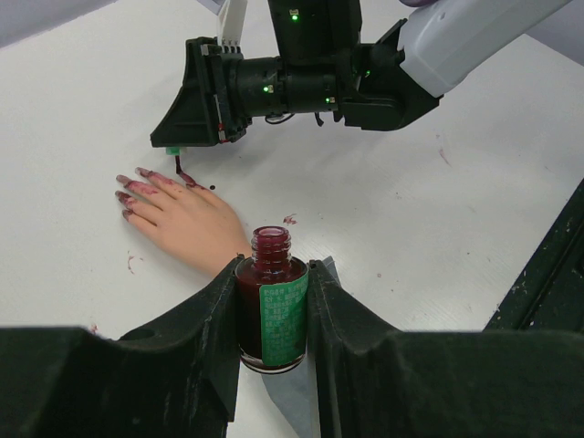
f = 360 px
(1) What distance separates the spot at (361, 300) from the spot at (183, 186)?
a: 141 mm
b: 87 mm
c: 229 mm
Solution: c
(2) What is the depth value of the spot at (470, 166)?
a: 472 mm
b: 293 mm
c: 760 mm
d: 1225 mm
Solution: a
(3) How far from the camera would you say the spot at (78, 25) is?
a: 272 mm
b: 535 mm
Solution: b
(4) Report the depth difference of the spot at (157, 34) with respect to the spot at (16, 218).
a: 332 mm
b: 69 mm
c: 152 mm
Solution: c
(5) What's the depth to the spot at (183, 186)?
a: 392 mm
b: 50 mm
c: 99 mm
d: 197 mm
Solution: a
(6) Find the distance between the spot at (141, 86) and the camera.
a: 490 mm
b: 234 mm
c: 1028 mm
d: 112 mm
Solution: a
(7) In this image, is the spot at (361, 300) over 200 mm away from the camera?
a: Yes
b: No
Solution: a
